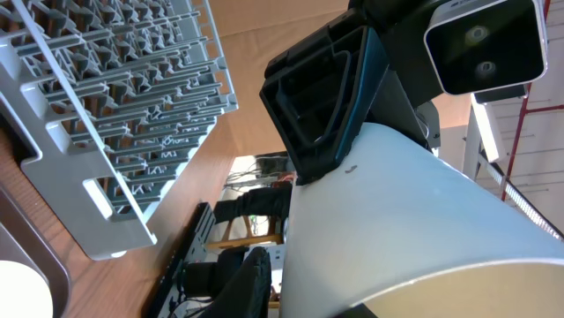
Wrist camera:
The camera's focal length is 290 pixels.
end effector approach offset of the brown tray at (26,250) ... 0.158 meters.
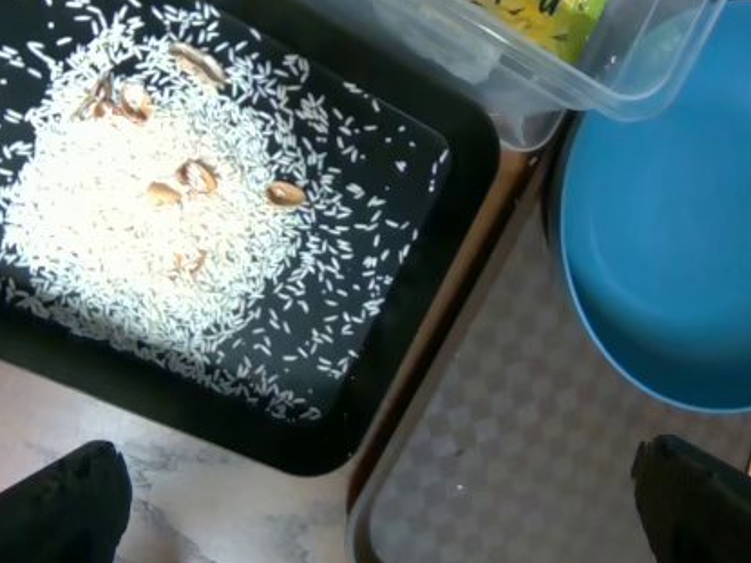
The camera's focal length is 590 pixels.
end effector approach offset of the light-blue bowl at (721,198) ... 0.247 meters.
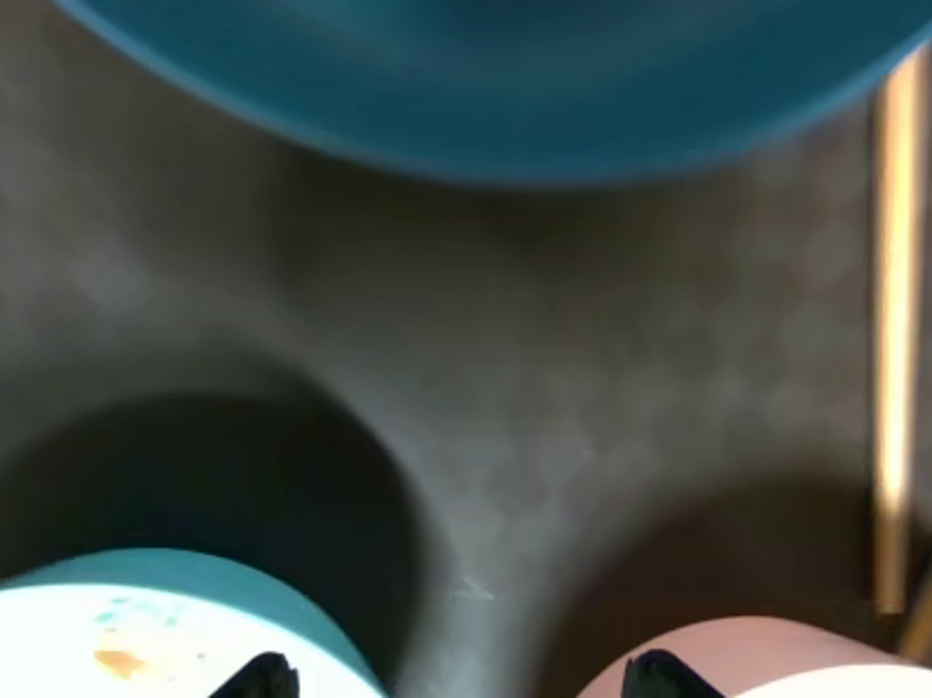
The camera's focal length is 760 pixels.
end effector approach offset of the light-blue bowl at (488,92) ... 0.075 meters.
